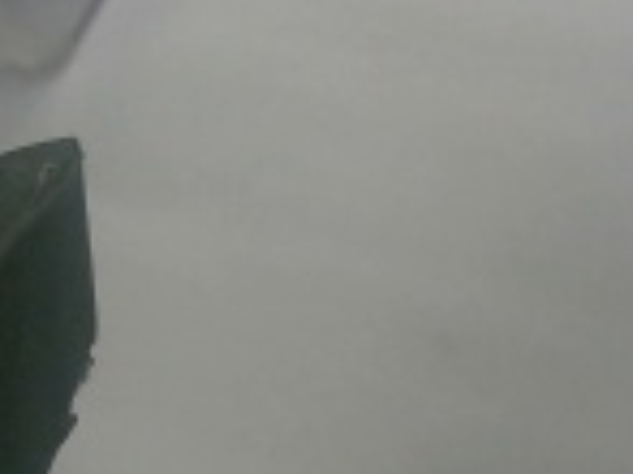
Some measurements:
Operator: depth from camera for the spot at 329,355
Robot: 159 millimetres
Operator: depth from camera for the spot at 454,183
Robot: 173 millimetres
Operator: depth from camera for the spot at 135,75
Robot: 195 millimetres
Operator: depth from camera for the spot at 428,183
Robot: 174 millimetres
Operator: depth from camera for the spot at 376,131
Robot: 181 millimetres
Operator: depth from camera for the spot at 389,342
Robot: 159 millimetres
